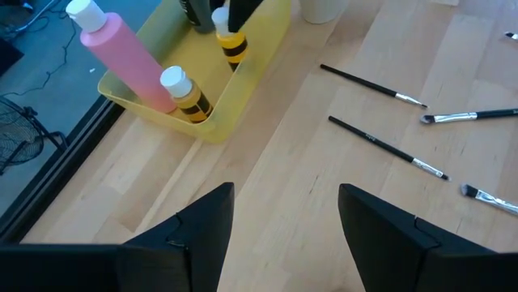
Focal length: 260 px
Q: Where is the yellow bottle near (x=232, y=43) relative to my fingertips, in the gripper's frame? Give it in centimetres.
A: left by 4.6 centimetres, then up by 6.7 centimetres, then forward by 25.0 centimetres
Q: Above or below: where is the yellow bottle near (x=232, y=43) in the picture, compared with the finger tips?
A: above
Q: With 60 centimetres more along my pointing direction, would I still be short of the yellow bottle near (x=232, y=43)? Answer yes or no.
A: no
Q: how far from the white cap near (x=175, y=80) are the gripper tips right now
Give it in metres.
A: 0.210 metres
